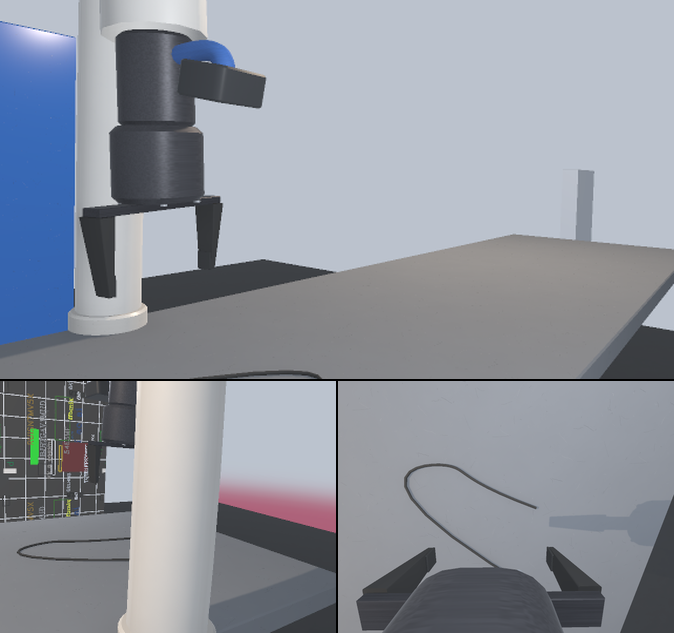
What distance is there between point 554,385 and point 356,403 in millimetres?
266

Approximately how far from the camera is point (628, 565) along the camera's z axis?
9.97 inches

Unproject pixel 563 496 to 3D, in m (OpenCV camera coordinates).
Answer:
(0.083, -0.016, 0.235)

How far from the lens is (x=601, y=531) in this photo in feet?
0.800

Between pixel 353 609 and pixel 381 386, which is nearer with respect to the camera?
pixel 381 386

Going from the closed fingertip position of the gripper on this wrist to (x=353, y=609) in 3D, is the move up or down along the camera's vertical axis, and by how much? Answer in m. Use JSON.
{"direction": "down", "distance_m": 0.138}

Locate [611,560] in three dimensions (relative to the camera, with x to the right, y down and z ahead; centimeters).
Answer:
(16.5, 8.3, 25.2)

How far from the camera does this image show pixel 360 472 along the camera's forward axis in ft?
0.776

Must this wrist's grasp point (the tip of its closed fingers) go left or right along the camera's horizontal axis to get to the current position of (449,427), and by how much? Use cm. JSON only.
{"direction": "left", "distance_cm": 6.5}

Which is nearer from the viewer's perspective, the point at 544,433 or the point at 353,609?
the point at 544,433

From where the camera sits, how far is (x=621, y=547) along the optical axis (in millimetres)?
248

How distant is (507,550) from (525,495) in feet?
0.297

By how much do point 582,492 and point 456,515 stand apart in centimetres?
18.9

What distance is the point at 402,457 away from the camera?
0.231 m

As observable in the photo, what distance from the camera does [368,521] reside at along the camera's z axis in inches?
9.86

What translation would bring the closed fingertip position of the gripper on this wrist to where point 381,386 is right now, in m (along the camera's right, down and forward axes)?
(-0.152, -0.199, 0.075)

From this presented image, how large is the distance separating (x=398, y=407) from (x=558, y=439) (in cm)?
22.0

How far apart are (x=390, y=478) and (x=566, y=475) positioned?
0.255 m

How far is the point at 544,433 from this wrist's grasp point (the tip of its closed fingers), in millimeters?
174

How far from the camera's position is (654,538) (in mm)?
244

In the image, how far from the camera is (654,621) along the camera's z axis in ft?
4.448

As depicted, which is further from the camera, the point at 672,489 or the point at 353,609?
the point at 353,609

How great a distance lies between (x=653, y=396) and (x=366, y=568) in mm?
488

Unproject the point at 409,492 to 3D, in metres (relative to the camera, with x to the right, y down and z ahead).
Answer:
(-0.142, -0.020, 0.237)

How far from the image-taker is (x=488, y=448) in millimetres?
225
